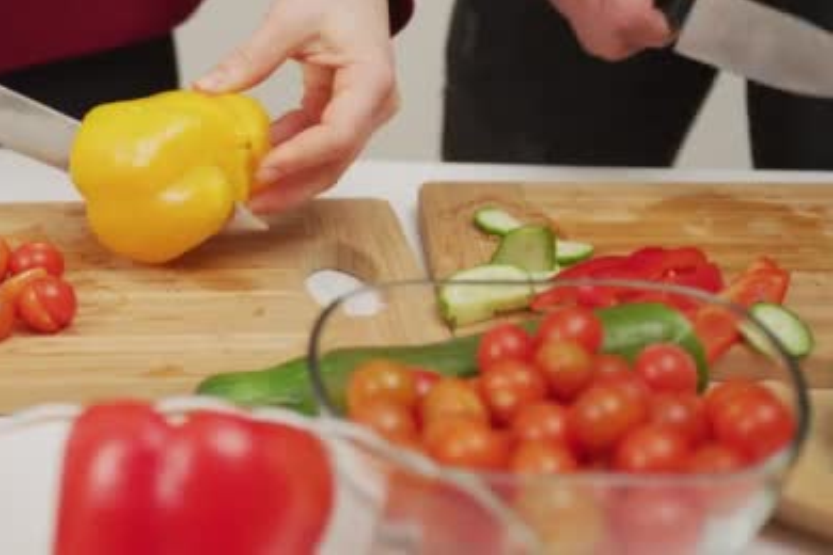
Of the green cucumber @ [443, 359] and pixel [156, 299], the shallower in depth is the green cucumber @ [443, 359].
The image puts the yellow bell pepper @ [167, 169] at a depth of 5 ft.
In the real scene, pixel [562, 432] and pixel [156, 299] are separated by 1 ft, point to point.
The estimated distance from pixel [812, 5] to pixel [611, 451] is 2 ft.
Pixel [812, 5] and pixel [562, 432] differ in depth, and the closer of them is pixel [562, 432].
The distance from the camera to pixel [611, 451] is 3 ft.
